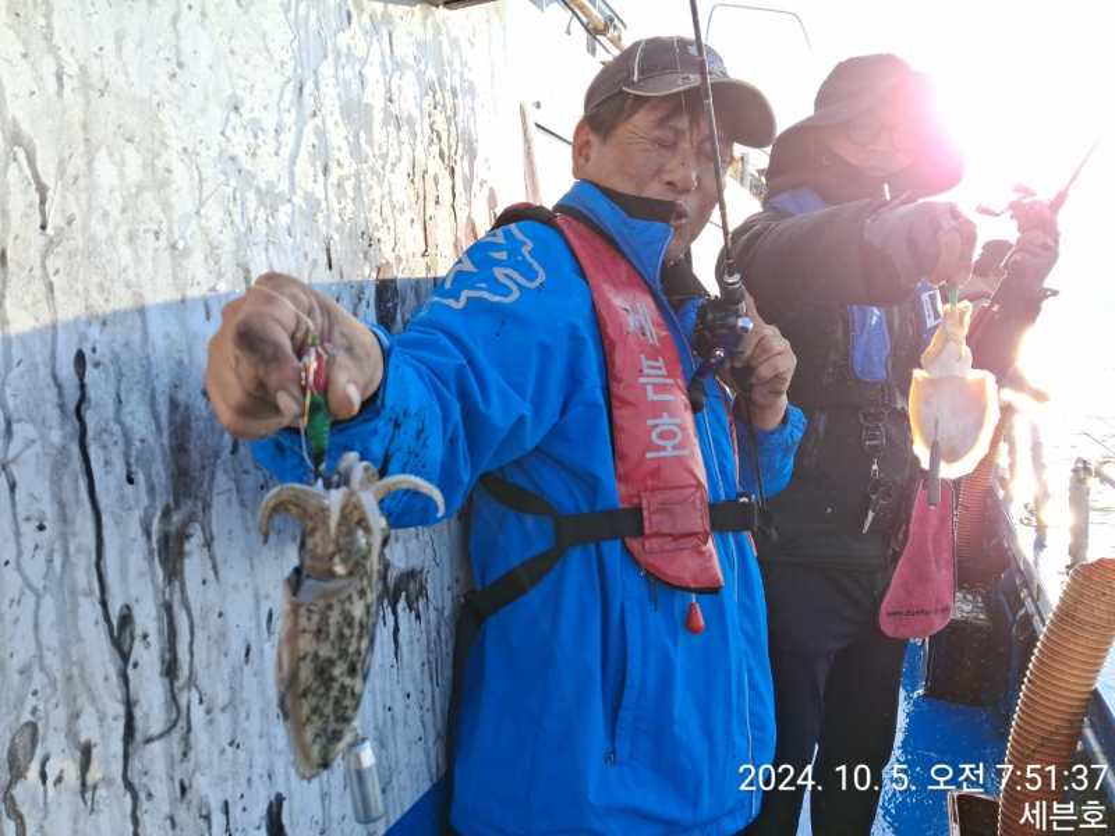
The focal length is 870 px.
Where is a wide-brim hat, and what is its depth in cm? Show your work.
Pixel: (862, 96)
Opposite edges: (814, 105), (962, 152)
Size in the image = √((962 − 814)² + (152 − 105)²) = 155 px
True size ≈ 26.0 cm
Depth = focal length × true size / size in the image = 870 × 26.0 / 155 = 145.9 cm
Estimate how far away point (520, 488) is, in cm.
93.9
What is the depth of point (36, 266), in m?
0.622
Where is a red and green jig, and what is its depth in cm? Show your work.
Pixel: (317, 403)
Opposite edges: (314, 333), (317, 480)
Size in the image = √((317 − 314)² + (480 − 333)²) = 147 px
True size ≈ 9.4 cm
Depth = focal length × true size / size in the image = 870 × 9.4 / 147 = 55.6 cm
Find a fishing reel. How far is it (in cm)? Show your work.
Pixel: (718, 336)
Opposite edges: (697, 413), (736, 273)
Size in the image = √((736 − 697)² + (413 − 273)²) = 145 px
True size ≈ 17.0 cm
Depth = focal length × true size / size in the image = 870 × 17.0 / 145 = 102.0 cm
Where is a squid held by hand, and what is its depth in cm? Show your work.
Pixel: (332, 604)
Opposite edges: (307, 779), (351, 453)
Size in the image = √((351 − 307)² + (779 − 453)²) = 329 px
True size ≈ 22.2 cm
Depth = focal length × true size / size in the image = 870 × 22.2 / 329 = 58.7 cm
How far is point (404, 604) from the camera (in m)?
1.003
